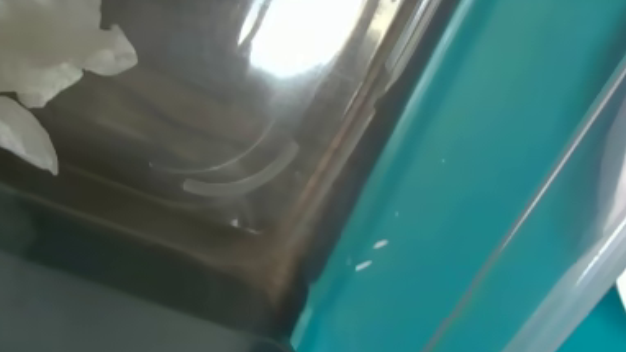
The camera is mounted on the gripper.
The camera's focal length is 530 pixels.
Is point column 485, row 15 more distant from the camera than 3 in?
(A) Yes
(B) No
A
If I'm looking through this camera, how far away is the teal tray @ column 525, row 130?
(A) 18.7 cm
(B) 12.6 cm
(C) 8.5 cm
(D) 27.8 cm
A
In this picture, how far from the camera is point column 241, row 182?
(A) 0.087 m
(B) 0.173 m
B
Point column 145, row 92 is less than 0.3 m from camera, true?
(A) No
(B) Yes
B
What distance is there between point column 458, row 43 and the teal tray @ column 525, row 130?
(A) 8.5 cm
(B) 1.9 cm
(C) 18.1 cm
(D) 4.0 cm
D
